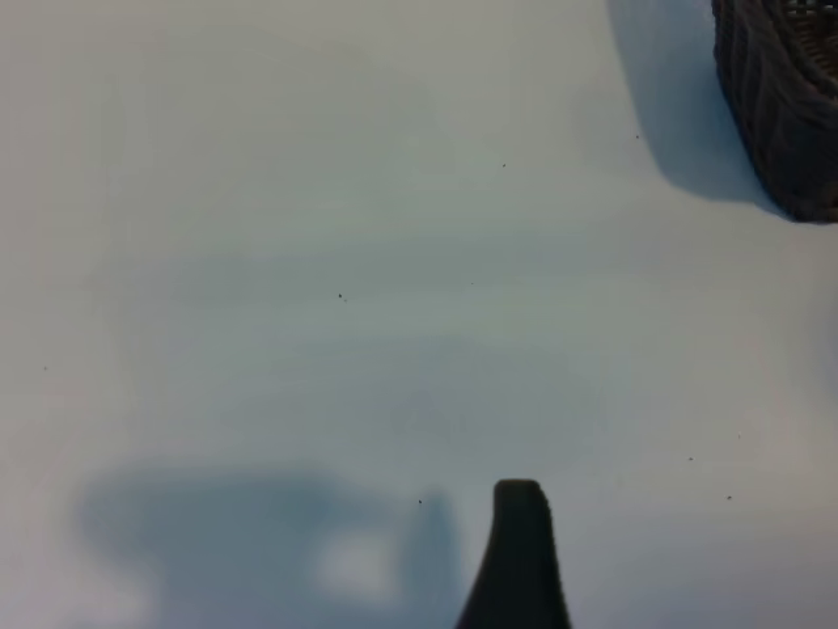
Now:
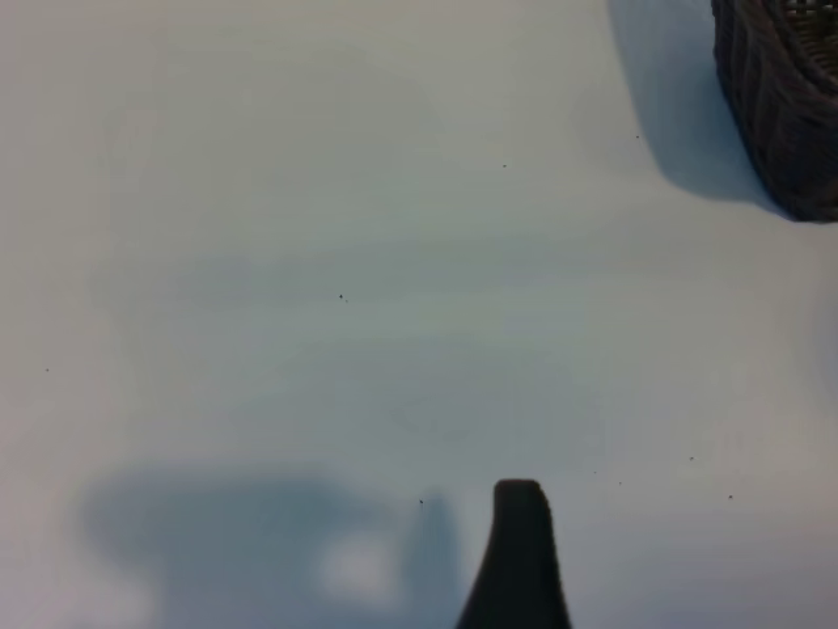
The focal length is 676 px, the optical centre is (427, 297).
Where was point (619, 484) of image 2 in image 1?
[619, 484]
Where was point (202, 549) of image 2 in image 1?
[200, 549]
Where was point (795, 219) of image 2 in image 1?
[794, 220]
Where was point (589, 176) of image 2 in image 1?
[589, 176]
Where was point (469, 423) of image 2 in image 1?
[468, 423]
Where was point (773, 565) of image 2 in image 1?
[772, 565]
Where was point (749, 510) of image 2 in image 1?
[748, 510]
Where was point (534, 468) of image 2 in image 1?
[534, 468]
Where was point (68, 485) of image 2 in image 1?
[65, 485]
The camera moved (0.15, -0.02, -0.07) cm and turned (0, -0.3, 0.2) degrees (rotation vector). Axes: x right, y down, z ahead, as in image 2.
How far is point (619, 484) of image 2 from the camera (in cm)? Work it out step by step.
Same point in image 1: (619, 484)
Lens distortion: small
Without the rotation = (619, 484) rotated by (0, 0.3, -0.2) degrees = (623, 484)
Shift in x = 623 − 619 = 4 px, too small to triangulate
Depth by eye ≈ 27.7 cm
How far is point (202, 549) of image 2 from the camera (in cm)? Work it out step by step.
Same point in image 1: (200, 549)
Lens distortion: small
Without the rotation = (200, 549) rotated by (0, 0.3, -0.2) degrees = (205, 549)
Shift in x = 205 − 202 = 3 px, too small to triangulate
Depth by eye ≈ 26.7 cm
